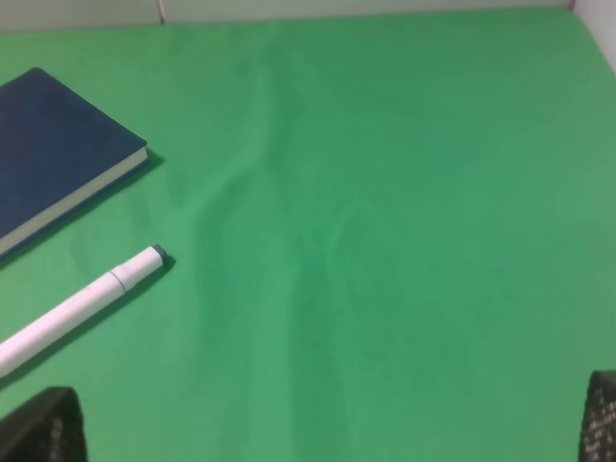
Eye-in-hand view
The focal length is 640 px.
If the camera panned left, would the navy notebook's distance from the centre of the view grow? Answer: no
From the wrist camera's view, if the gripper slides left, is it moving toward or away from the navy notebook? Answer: toward
